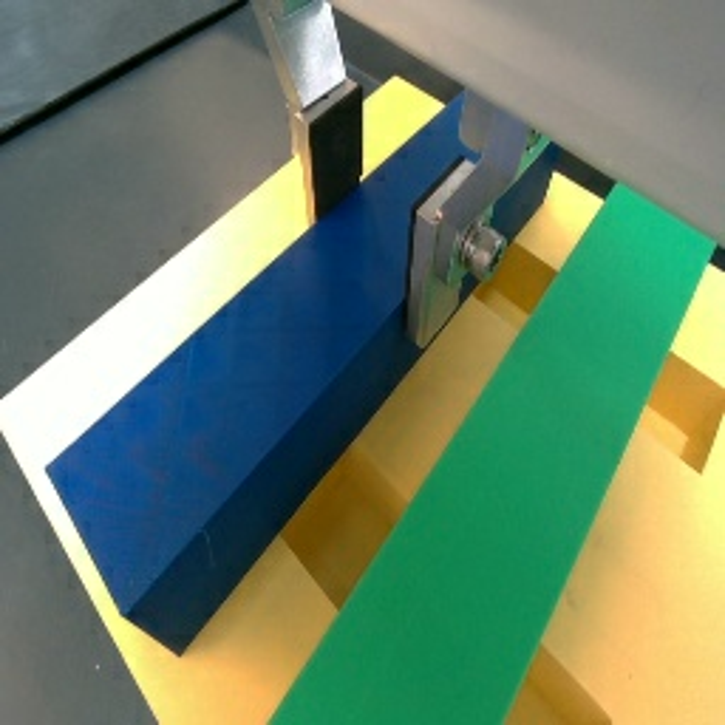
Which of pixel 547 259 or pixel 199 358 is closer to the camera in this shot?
pixel 199 358

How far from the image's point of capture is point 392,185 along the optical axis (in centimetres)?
15.1

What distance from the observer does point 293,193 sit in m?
0.206

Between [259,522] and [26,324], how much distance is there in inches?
7.99

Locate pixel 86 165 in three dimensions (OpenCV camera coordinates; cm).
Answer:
(-18.7, -10.3, 30.5)

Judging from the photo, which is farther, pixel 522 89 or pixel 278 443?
pixel 278 443

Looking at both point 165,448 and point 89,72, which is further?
point 89,72

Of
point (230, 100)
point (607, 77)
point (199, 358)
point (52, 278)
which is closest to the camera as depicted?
point (607, 77)

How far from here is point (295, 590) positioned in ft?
0.419

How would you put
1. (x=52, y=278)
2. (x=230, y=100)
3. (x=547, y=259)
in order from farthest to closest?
(x=230, y=100)
(x=52, y=278)
(x=547, y=259)

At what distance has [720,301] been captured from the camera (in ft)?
0.583

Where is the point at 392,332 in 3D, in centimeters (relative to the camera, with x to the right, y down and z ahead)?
(1.1, -0.7, 13.4)

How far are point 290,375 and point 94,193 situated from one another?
24.8cm

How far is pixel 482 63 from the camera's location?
65mm

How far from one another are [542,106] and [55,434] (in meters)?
0.164

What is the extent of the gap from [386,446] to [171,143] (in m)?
0.260

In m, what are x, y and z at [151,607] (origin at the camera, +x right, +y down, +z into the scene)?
(-0.046, 0.041, 0.098)

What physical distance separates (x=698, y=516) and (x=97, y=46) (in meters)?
0.436

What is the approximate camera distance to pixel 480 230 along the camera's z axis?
110 millimetres

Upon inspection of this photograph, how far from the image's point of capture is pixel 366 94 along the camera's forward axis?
1.119 feet

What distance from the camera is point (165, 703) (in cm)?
11.5

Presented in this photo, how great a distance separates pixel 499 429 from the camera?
0.392 feet

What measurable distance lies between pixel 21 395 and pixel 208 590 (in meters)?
0.100
